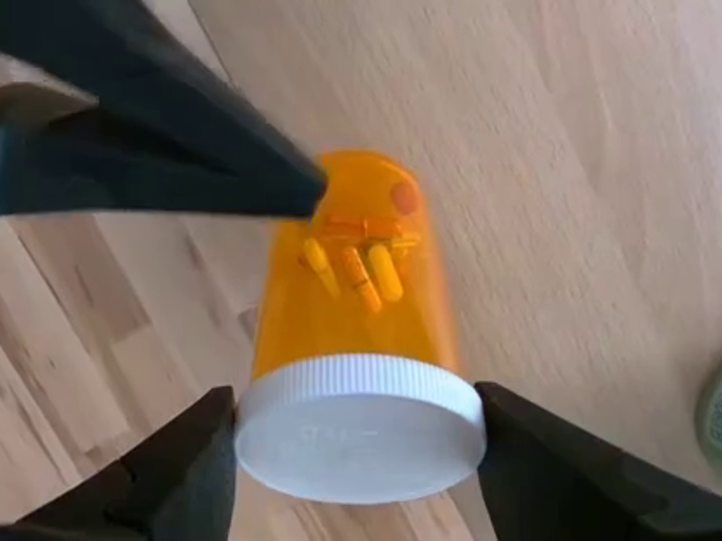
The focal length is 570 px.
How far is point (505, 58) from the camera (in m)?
0.151
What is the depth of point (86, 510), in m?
0.061
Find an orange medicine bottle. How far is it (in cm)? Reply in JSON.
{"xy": [355, 294], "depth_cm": 10.7}
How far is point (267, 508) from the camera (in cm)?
34.2
